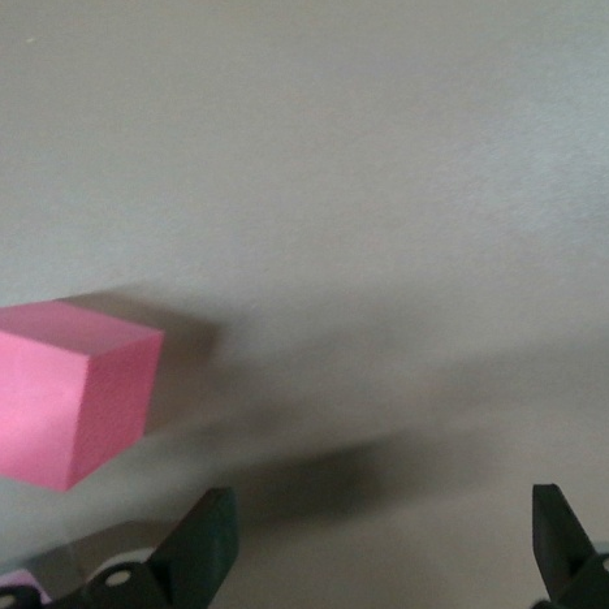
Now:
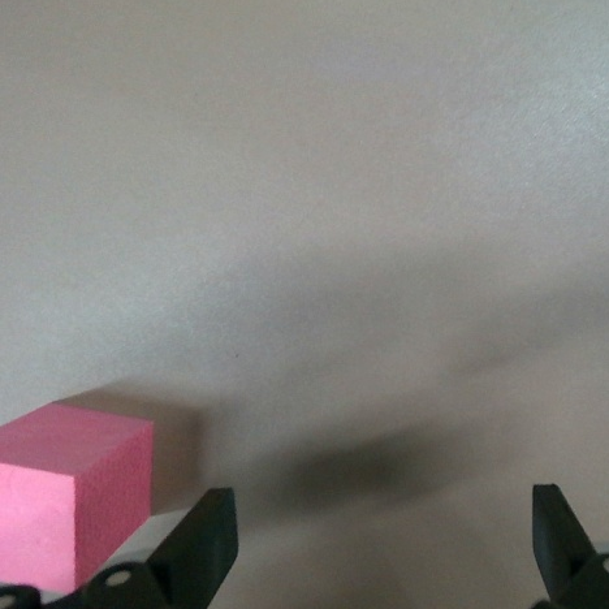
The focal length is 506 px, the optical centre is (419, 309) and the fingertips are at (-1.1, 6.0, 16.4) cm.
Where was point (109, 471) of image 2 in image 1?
[117, 369]
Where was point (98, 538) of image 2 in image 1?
[95, 438]
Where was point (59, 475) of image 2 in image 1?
[71, 353]
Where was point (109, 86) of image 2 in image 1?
out of view
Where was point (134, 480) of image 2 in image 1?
[136, 390]
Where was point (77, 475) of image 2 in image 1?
[91, 356]
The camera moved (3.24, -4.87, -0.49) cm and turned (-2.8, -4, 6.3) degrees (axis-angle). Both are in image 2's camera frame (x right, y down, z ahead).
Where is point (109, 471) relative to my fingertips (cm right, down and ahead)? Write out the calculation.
In image 1: (117, 369)
Lens distortion: small
Without the rotation = (117, 369) rotated by (2.8, 4, -6.3) degrees = (171, 372)
Shift in y = 372 - 471 = -99 px
Pixels from centre = 372 - 309 = 63 px
Depth = (focal length * move down - pixels from centre * move ahead) / shift = (506 * (-4.87) - 63 * (-0.49)) / (-99) = (-2464.22 - (-30.87)) / (-99) = -2433.35 / (-99) = 24.6 cm
Right of the camera: about -15.3 cm
Down from the camera: about 8.0 cm
Offset = (right, down, depth) - fingertips = (-15.3, 8.0, 24.6) - (-1.1, 6.0, 16.4) = (-14.2, 2.0, 8.2) cm
Between the fingers? no
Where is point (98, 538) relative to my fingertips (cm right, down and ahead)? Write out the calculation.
In image 1: (95, 438)
Lens distortion: small
Without the rotation = (95, 438) rotated by (2.8, 4, -6.3) degrees = (160, 438)
Shift in y = 438 - 538 = -100 px
Pixels from centre = 438 - 309 = 129 px
Depth = (focal length * move down - pixels from centre * move ahead) / shift = (506 * (-4.87) - 129 * (-0.49)) / (-100) = (-2464.22 - (-63.21)) / (-100) = -2401.01 / (-100) = 24.0 cm
Right of the camera: about -15.5 cm
Down from the camera: about 11.0 cm
Offset = (right, down, depth) - fingertips = (-15.5, 11.0, 24.0) - (-1.1, 6.0, 16.4) = (-14.4, 5.0, 7.6) cm
Between the fingers? no
